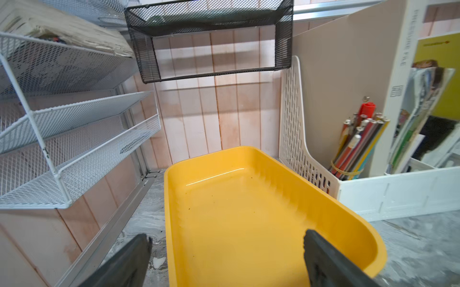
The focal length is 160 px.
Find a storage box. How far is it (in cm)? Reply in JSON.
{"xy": [236, 199], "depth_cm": 36.6}
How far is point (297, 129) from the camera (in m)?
0.385
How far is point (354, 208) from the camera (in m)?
0.269
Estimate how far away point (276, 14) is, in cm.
35.7
